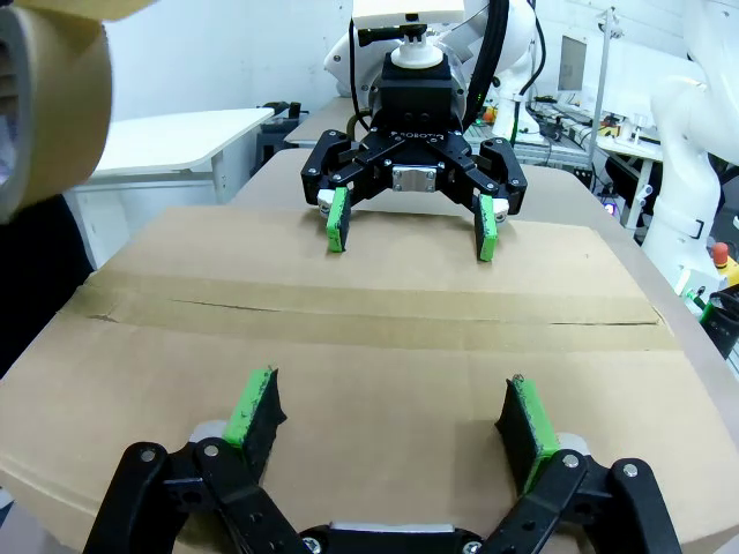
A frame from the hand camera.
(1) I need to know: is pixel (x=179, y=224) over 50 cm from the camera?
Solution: no
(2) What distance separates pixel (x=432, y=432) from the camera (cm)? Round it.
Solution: roughly 14 cm
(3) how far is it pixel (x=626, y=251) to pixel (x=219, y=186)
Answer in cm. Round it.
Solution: roughly 99 cm
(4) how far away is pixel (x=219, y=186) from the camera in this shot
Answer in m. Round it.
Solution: roughly 1.08 m
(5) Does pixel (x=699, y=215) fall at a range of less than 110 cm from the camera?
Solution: yes
